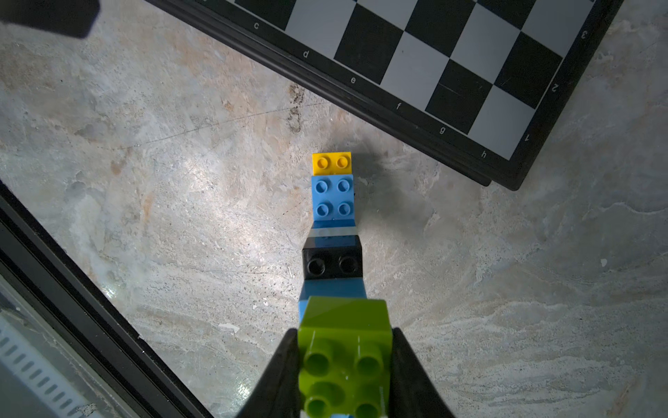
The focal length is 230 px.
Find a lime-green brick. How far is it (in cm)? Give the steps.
Location: (344, 337)
Opposite edges: (300, 357), (390, 357)
Span in the image = 390 - 300 = 90 px
Real span ≈ 2.9 cm
Distance = focal length · real span / span in the image = 230 · 2.9 / 90 = 7.4 cm
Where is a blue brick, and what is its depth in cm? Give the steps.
Location: (332, 193)
Opposite edges: (312, 198), (353, 197)
Span in the image = √((353 - 312)² + (198 - 197)²) = 41 px
Real span ≈ 3.1 cm
Distance = focal length · real span / span in the image = 230 · 3.1 / 41 = 17.4 cm
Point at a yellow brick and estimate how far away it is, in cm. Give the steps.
Location: (330, 163)
Opposite edges: (312, 164), (351, 163)
Span in the image = √((351 - 312)² + (164 - 163)²) = 39 px
Real span ≈ 2.9 cm
Distance = focal length · real span / span in the image = 230 · 2.9 / 39 = 17.1 cm
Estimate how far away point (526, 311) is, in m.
0.270
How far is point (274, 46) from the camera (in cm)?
19.8
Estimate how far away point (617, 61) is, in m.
0.215
